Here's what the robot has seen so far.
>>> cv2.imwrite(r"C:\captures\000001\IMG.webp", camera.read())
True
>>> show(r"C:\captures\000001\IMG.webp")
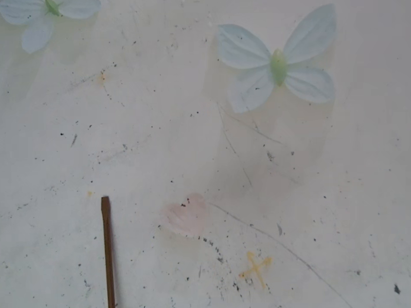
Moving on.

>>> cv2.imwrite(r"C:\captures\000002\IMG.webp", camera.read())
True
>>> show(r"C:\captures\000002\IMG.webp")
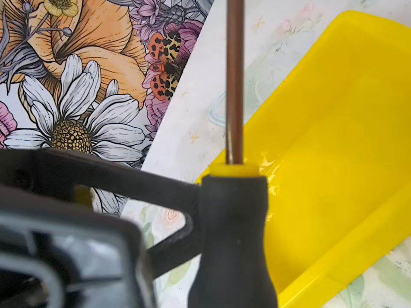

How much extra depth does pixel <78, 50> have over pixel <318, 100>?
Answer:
302 mm.
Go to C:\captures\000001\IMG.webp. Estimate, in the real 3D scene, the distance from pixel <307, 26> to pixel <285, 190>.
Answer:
136 mm.
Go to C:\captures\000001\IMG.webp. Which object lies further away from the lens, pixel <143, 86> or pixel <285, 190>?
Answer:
Pixel <143, 86>.
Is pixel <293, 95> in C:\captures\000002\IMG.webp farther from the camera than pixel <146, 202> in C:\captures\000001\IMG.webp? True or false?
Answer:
True.
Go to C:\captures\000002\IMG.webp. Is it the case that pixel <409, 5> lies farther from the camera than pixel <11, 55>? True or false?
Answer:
False.
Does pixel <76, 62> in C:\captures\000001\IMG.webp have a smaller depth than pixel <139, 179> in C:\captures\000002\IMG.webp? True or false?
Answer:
False.
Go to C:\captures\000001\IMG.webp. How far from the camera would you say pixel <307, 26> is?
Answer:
252 mm.
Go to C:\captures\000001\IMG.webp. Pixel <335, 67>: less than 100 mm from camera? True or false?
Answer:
False.
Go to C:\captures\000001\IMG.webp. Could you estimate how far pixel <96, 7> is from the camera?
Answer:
315 mm.
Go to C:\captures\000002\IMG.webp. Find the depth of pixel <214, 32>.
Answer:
657 mm.
